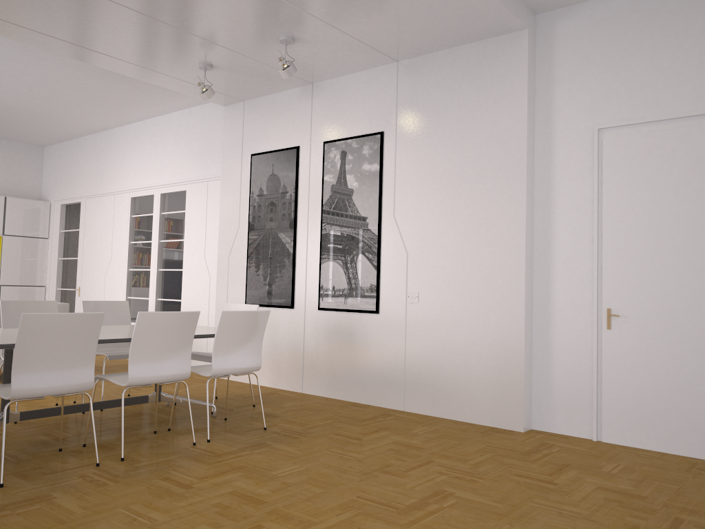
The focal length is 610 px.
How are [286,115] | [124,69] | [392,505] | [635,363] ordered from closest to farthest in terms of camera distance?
[392,505] → [635,363] → [124,69] → [286,115]

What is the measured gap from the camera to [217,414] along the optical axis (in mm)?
5250

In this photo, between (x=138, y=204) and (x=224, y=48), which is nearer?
(x=224, y=48)

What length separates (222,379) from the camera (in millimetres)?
7171

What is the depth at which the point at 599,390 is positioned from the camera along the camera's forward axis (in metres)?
4.71

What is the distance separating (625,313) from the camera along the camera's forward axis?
4605mm

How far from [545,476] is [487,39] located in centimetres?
361

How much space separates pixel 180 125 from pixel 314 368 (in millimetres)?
4114

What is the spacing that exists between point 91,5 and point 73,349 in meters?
2.92

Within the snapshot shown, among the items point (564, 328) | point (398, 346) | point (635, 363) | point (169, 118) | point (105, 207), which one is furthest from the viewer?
point (105, 207)

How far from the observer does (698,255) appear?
4326 millimetres

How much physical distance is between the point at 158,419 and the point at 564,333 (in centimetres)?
337

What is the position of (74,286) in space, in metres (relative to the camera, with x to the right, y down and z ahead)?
(-4.94, 0.61, 10.83)

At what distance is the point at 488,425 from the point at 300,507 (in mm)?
2459

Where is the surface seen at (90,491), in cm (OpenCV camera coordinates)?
(-139, 127, 323)

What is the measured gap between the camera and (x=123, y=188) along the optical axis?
30.2 feet

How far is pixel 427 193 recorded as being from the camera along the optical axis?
562 cm

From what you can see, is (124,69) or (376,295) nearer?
(376,295)

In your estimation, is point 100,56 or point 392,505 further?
point 100,56

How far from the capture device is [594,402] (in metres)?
4.70

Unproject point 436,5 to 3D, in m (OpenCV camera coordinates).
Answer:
(0.65, -1.91, 4.74)

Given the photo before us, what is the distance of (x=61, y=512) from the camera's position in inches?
115

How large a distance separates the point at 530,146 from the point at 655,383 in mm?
2079
